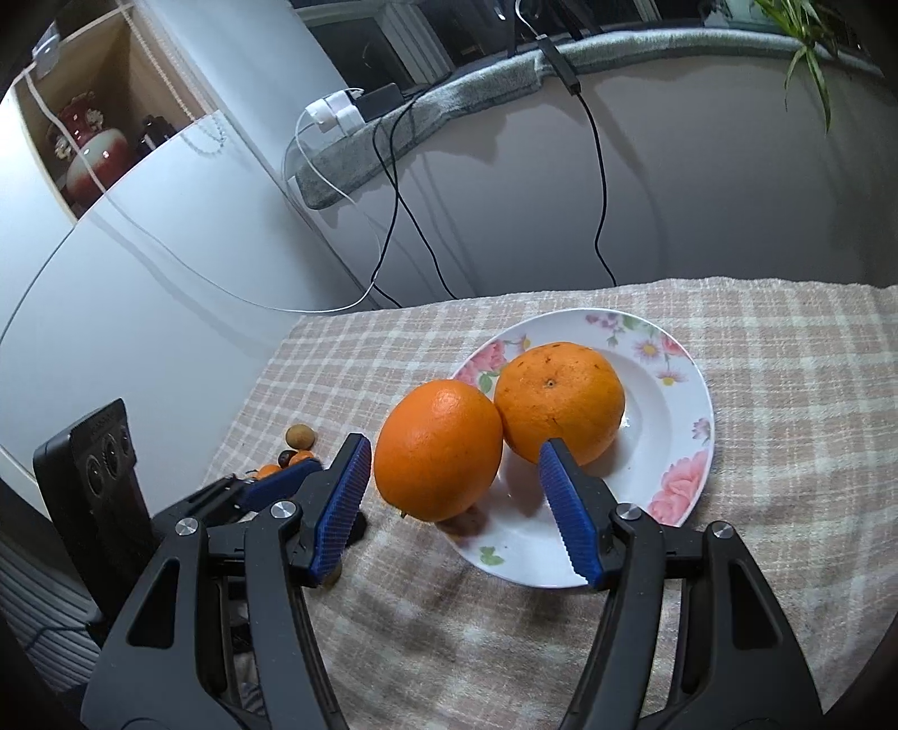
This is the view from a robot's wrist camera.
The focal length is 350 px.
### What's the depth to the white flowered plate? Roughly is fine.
157 mm

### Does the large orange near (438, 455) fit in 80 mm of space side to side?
yes

